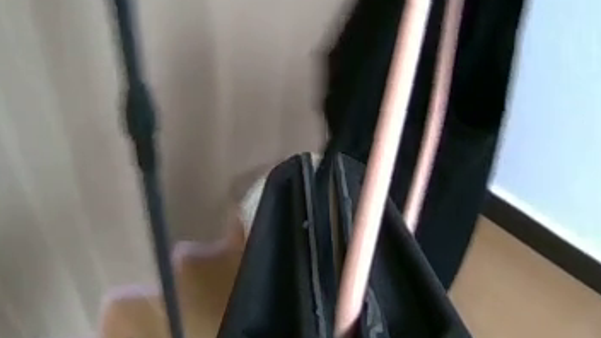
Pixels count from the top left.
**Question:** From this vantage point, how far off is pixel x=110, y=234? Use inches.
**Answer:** 42.0 in

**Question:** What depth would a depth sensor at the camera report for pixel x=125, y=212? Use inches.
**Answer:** 41.6 in

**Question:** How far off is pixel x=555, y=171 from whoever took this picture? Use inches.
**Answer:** 54.1 in

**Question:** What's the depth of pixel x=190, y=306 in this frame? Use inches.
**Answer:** 51.0 in

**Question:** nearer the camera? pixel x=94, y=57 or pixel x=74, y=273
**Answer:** pixel x=94, y=57

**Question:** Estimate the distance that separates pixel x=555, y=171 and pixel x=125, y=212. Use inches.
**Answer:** 40.2 in

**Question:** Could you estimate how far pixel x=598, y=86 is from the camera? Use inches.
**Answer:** 47.3 in

